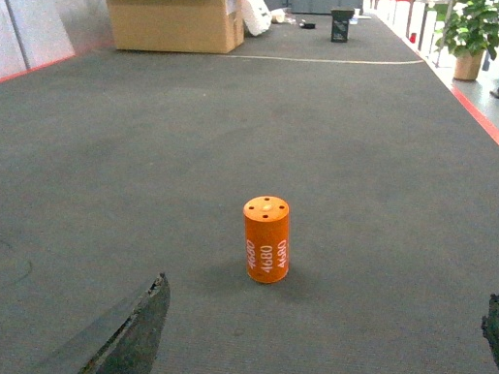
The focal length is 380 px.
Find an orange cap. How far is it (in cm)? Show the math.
Position in the image: (267, 239)
Edges: (265, 196), (265, 283)
Apparent span = 283 - 196 = 87 px
Actual span ~ 9.1 cm
Distance from the camera = focal length * actual span / apparent span = 380 * 9.1 / 87 = 39.7 cm
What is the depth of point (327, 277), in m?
0.413
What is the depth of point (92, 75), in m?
1.178
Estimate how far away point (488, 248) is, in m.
0.458
